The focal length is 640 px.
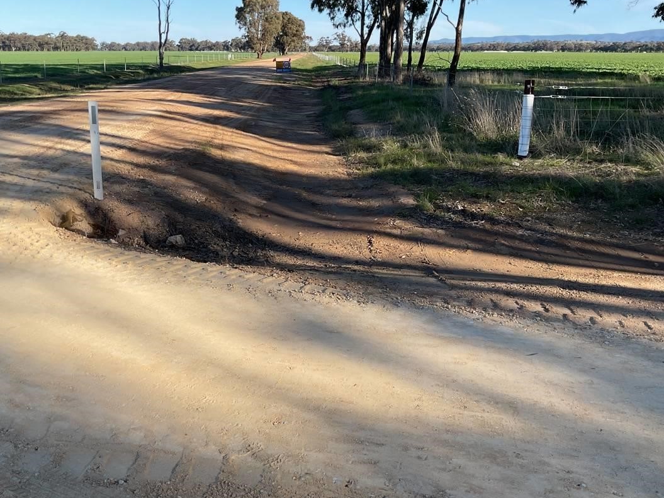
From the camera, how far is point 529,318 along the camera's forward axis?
5.22 meters

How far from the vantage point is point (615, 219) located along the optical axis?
8.25 m

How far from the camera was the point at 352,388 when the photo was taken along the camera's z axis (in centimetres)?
387

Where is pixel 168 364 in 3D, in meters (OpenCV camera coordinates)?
(-1.02, 0.73, 4.01)

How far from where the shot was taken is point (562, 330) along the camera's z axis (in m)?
4.94

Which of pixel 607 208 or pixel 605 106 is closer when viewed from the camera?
pixel 607 208

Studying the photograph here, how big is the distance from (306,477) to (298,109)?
23.4m

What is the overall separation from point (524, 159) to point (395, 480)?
30.0ft

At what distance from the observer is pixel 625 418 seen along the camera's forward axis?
3.62 meters

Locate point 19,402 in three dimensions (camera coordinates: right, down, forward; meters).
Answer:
(-1.70, 0.84, 3.48)

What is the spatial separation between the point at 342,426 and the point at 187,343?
138 cm

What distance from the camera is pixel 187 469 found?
3065 mm

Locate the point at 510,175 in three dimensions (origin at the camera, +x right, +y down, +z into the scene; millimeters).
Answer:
(2779, -1149, 10134)

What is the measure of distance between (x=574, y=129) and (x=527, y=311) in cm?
871

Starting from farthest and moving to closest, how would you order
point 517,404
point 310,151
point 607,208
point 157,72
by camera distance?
point 157,72
point 310,151
point 607,208
point 517,404

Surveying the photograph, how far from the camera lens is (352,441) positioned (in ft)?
10.9

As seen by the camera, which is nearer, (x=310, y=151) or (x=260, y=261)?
(x=260, y=261)

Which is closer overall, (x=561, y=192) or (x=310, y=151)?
(x=561, y=192)

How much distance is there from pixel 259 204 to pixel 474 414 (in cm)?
650

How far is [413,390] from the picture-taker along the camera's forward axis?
12.7 feet

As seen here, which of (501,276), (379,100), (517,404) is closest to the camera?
(517,404)

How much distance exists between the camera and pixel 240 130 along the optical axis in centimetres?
1730

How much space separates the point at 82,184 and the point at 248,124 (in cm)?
1056
